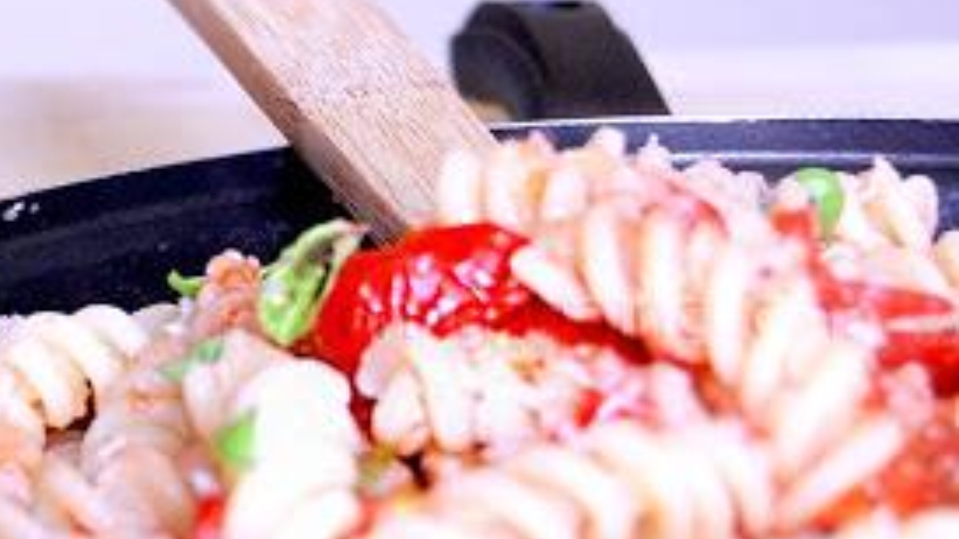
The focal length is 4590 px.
> how big is the cherry tomato at pixel (439, 295) lengthwise
A: 6.1cm B: 1.5cm C: 12.5cm D: 3.0cm
D
> Hey, which is nearer the camera, the cherry tomato at pixel (439, 295) or the light wooden spatula?
A: the cherry tomato B: the light wooden spatula
A
> Estimate depth: the pan handle at pixel (551, 61).
A: 107.4cm B: 58.1cm
B
